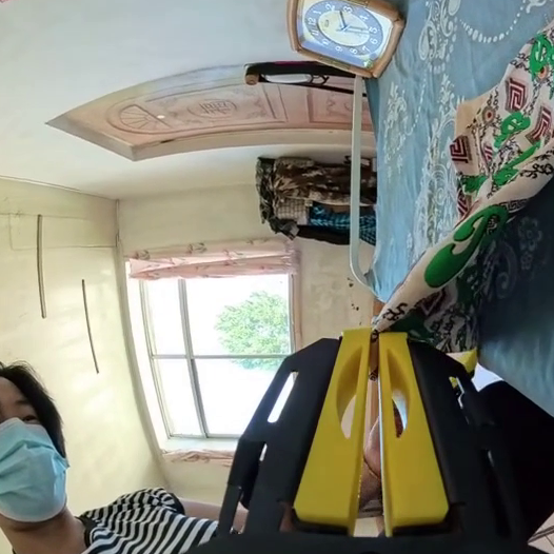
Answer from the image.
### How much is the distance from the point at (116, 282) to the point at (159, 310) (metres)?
0.747 m.

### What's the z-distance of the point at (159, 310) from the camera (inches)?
169.7 in.

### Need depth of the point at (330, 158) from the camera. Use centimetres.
270.7 cm.

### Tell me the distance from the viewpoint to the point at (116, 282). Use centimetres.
404.8 cm.

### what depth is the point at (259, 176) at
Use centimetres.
285.1 cm.

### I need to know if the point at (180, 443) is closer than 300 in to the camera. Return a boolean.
True

